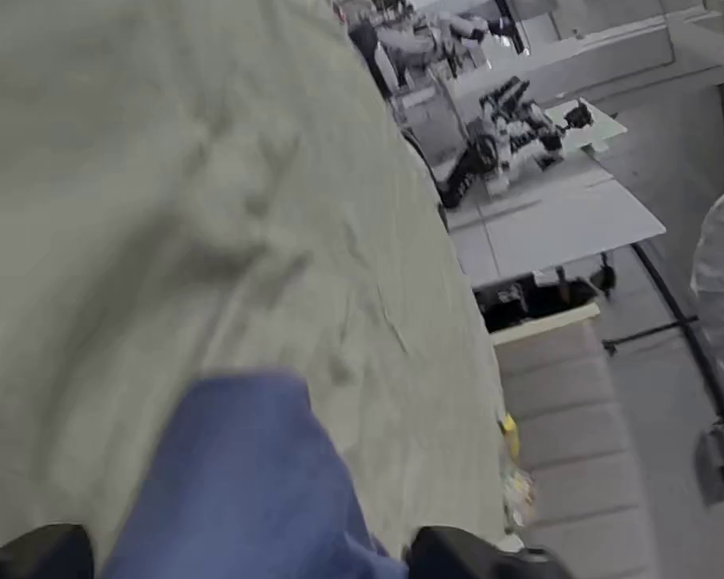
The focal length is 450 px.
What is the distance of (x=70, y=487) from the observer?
85mm

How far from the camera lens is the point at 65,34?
123 millimetres

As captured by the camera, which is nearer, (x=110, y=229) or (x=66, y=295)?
(x=66, y=295)

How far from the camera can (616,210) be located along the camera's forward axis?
3.086m

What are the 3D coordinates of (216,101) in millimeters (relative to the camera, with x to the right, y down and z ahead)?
(-69, -97, 210)

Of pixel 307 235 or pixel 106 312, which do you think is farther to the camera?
pixel 307 235

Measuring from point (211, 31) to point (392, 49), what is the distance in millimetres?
4127

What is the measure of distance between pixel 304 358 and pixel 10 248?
14.5 centimetres

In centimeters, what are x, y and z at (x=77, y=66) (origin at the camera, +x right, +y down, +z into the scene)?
(-9.3, -8.1, 12.5)

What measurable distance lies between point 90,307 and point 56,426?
3.5 centimetres

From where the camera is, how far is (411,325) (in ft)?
1.484

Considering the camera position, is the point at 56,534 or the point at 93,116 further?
the point at 93,116

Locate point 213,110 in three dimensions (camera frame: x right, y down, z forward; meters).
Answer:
(-0.069, -0.090, 0.205)

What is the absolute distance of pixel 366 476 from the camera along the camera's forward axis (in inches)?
9.61

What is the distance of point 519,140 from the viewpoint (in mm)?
2747

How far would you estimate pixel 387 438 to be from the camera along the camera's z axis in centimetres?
29.4

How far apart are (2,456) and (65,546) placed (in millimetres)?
25

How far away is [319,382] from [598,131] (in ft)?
14.455

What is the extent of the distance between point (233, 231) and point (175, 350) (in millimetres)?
68

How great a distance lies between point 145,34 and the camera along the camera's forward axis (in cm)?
17.1

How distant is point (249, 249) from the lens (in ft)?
0.639

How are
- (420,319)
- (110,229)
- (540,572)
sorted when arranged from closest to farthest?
(540,572)
(110,229)
(420,319)

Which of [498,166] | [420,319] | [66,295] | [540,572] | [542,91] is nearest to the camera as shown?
[540,572]
